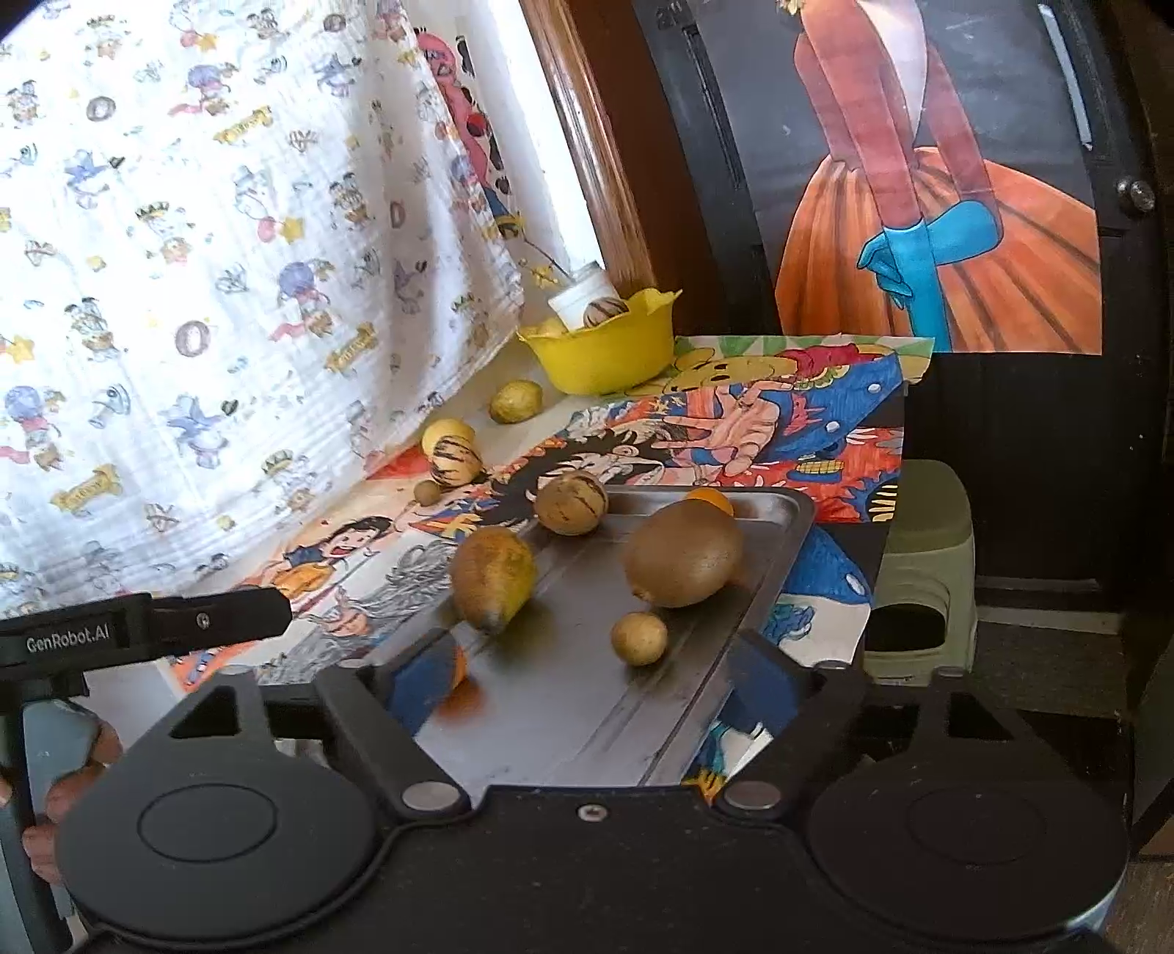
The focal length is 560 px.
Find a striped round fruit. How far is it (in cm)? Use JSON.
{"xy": [571, 502], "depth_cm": 37.0}
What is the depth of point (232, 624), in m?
0.153
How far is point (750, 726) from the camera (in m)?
0.202
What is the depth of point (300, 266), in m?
0.451
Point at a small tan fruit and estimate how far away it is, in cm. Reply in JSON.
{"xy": [640, 638], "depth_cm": 24.6}
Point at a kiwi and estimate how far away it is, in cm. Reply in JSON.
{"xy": [682, 554], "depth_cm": 26.8}
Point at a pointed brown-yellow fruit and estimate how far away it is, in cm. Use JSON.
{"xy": [491, 576], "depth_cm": 29.8}
